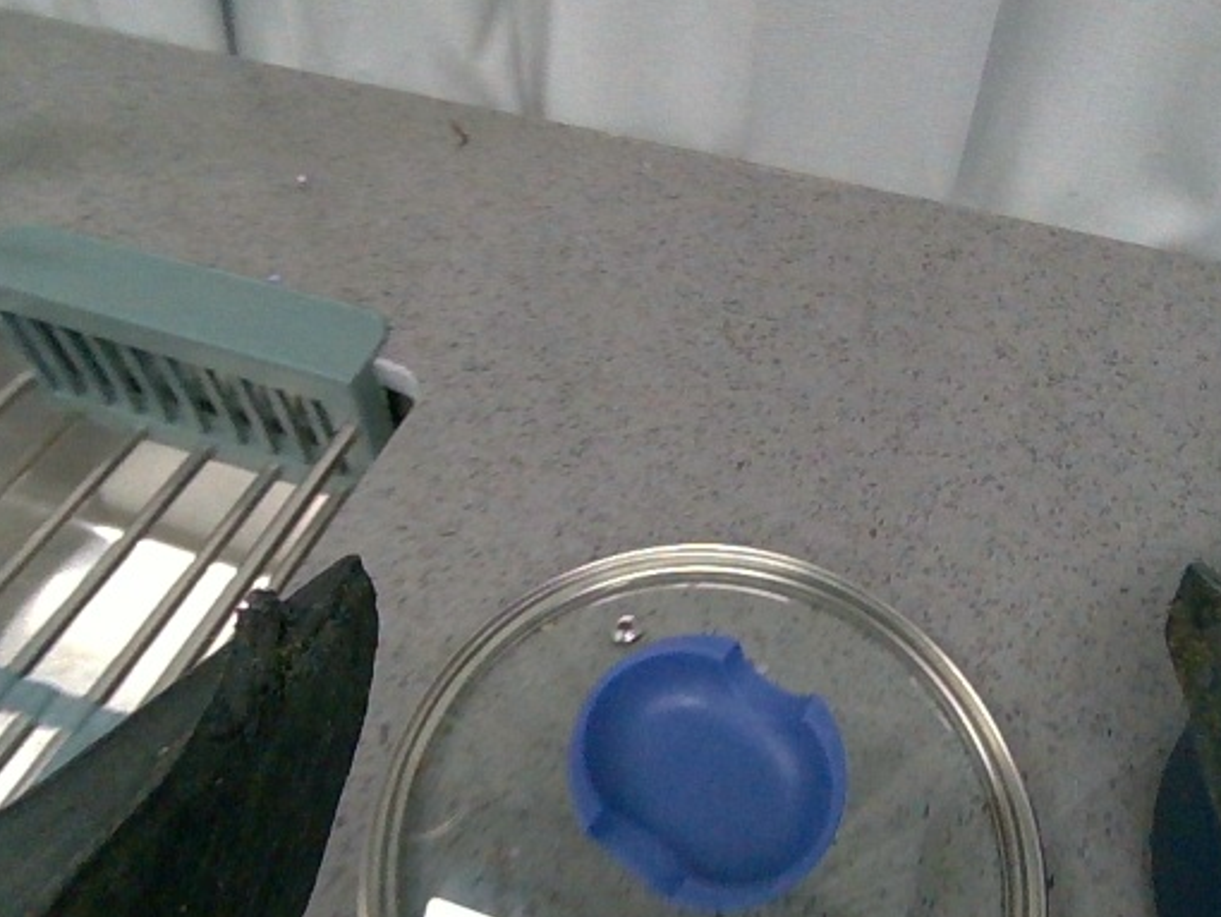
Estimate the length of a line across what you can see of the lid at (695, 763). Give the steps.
Physical size ≈ 16.5 cm
Edges: (396, 763), (1011, 763)
Size in the image = 1011 − 396 = 615 px
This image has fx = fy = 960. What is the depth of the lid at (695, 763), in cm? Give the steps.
Depth = focal length × physical size ÷ size in the image = 960 × 16.5 ÷ 615 = 25.8 cm
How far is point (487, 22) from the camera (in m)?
0.460
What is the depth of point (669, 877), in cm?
19.2
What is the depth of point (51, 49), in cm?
52.3
